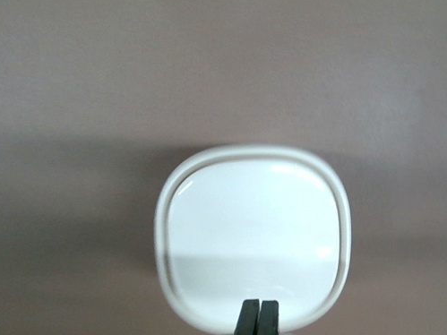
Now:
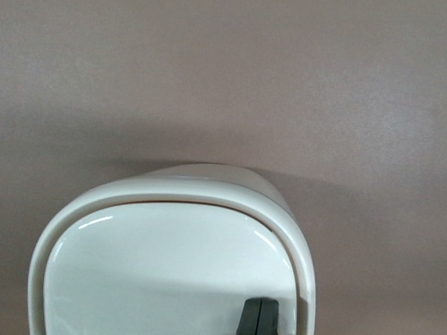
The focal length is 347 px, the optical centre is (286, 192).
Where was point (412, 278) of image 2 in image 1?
[412, 226]
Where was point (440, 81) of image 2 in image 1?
[423, 67]
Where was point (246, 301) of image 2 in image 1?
moved
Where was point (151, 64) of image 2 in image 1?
[197, 67]
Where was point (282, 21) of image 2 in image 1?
[298, 28]
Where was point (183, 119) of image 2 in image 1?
[224, 110]
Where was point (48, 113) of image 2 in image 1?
[117, 111]
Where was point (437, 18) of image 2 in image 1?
[418, 18]
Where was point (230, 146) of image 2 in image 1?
[262, 129]
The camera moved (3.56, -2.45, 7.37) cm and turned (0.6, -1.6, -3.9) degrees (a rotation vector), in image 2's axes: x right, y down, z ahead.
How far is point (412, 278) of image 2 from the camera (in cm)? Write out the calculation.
Match in image 1: (412, 226)
Lens distortion: small
Corrected for the turn = (412, 226) rotated by (-0.6, 1.6, 3.9) degrees = (420, 239)
Parallax in y = 239 - 278 = -39 px
Pixels from centre = 239 - 192 = 47 px
Depth = (focal length · move down - pixels from centre · move ahead) / parallax = (347 · (-2.45) - 47 · 7.37) / (-39) = (-850.15 - 346.39) / (-39) = -1196.54 / (-39) = 30.7 cm
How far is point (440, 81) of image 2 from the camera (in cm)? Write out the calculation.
Match in image 1: (423, 67)
Lens distortion: small
Corrected for the turn = (423, 67) rotated by (-0.6, 1.6, 3.9) degrees = (442, 80)
Parallax in x = 442 - 440 = 2 px, too small to triangulate
Depth ≈ 28.1 cm
